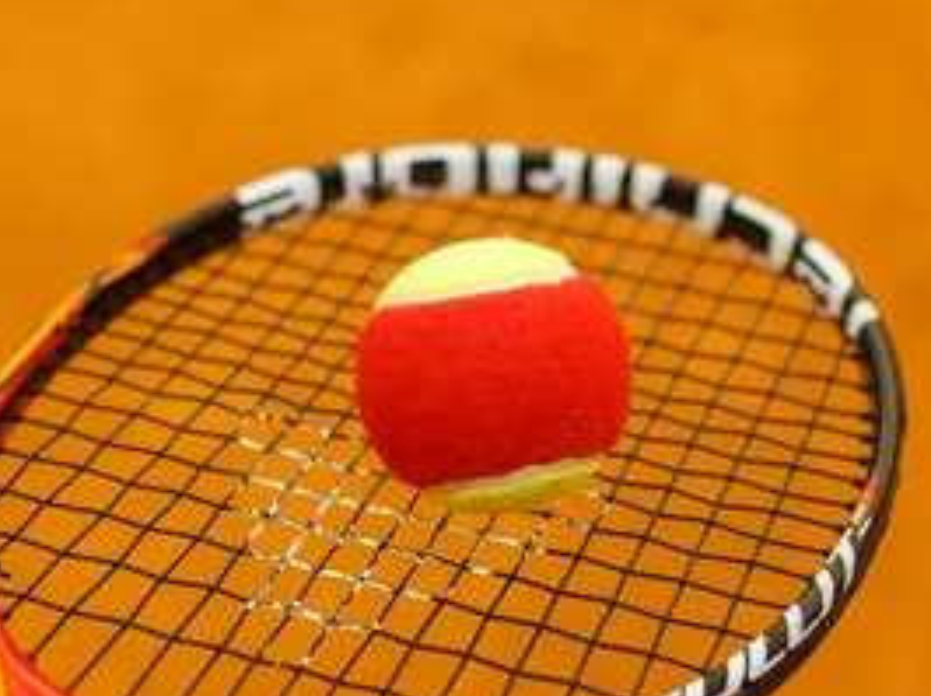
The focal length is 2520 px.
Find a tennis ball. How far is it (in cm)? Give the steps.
Location: (491, 375)
Opposite edges: (358, 344), (628, 410)
Span in pixels = √((628 - 358)² + (410 - 344)²) = 278 px
Physical span ≈ 7.3 cm
Distance from the camera = focal length × physical span / span in pixels = 2520 × 7.3 / 278 = 66.2 cm
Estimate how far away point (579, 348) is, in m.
0.660
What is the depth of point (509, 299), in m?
0.662
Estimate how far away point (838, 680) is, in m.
0.899
